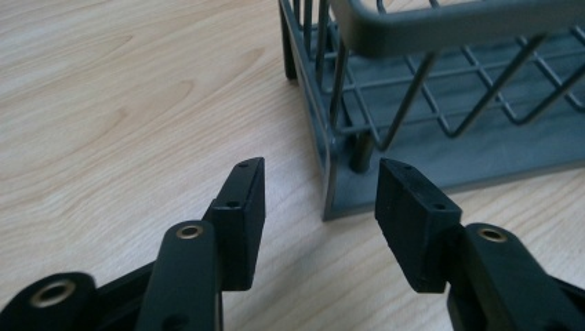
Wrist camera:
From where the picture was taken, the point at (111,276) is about 13.1 centimetres away.
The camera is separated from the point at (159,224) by 14.3 centimetres.
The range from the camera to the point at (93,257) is 13.5 centimetres.
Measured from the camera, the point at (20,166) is 15.7 centimetres away.
